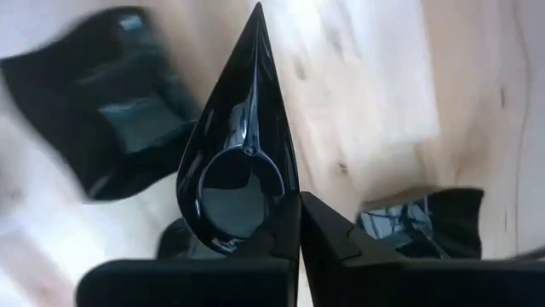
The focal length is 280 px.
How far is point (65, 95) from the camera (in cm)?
14.8
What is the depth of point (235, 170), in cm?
11.0
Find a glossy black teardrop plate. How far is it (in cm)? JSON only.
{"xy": [237, 171], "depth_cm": 11.0}
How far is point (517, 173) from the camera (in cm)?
21.2
